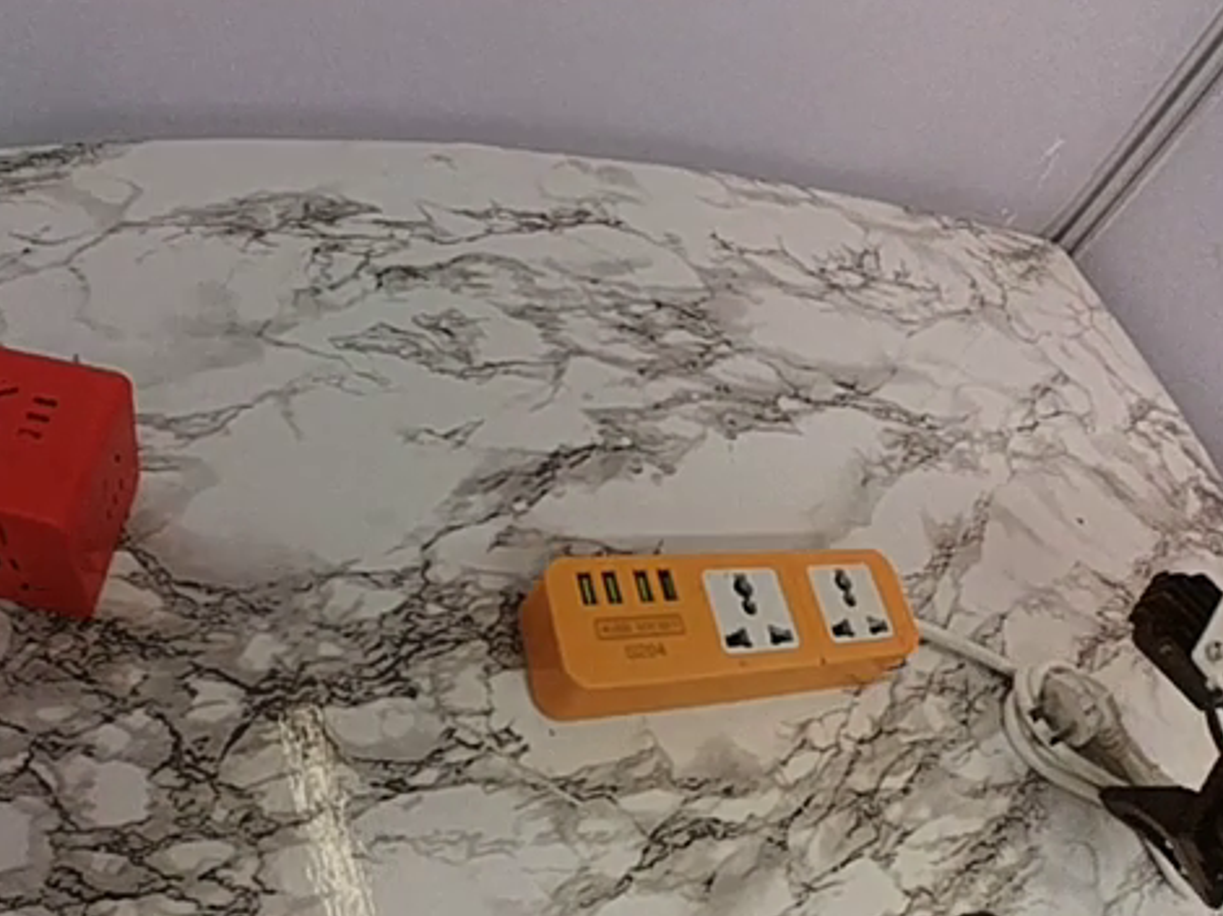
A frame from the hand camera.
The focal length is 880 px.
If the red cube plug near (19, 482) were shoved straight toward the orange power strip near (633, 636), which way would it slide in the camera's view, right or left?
right

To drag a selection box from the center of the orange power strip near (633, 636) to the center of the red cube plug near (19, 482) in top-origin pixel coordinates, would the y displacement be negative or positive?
negative

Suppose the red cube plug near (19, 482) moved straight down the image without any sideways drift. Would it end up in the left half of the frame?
yes

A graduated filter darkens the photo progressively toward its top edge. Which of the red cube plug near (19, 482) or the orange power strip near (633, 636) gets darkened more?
the red cube plug

